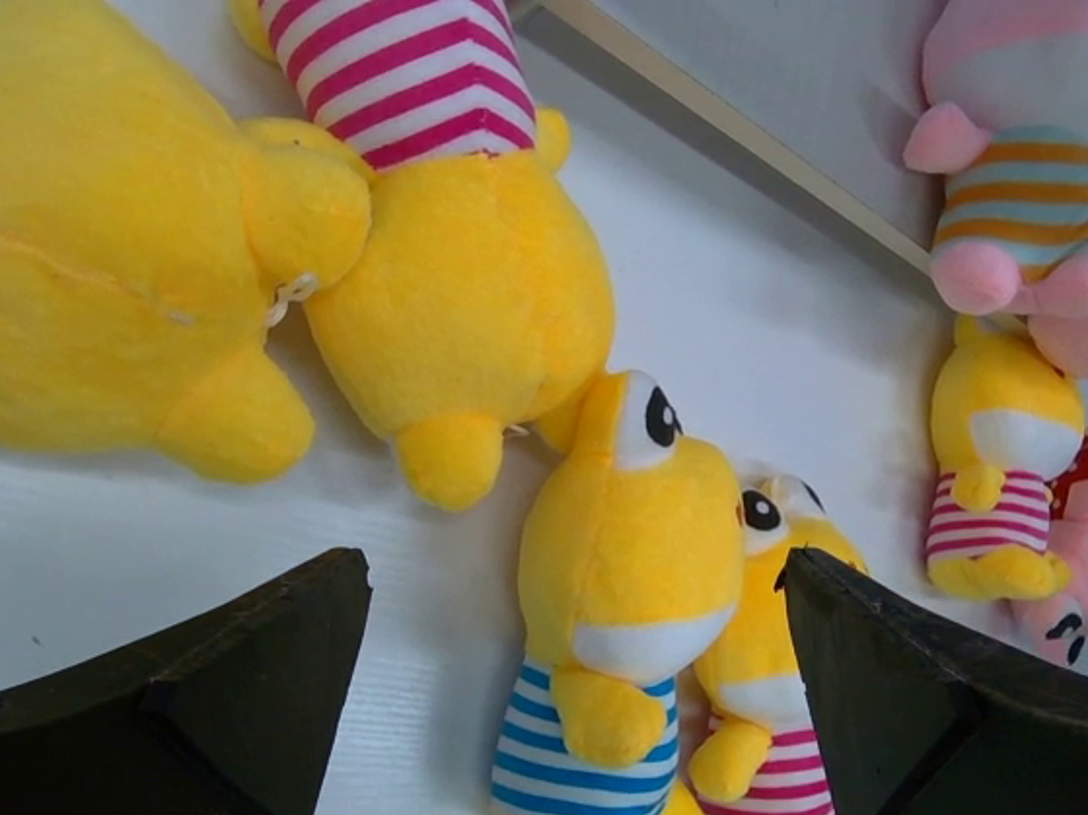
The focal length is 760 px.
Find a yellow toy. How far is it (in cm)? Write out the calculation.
Location: (1009, 413)
Opposite edges: (990, 597), (1016, 332)
Size in pixels = sqrt((1016 - 990)**2 + (597 - 332)**2) = 266 px
True size ~ 16.8 cm
Distance from the camera = focal length * true size / size in pixels = 760 * 16.8 / 266 = 48.0 cm
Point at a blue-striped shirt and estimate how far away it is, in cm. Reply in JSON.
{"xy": [580, 806], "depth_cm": 27.9}
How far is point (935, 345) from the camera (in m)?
0.53
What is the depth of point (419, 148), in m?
0.23
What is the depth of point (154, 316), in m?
0.18
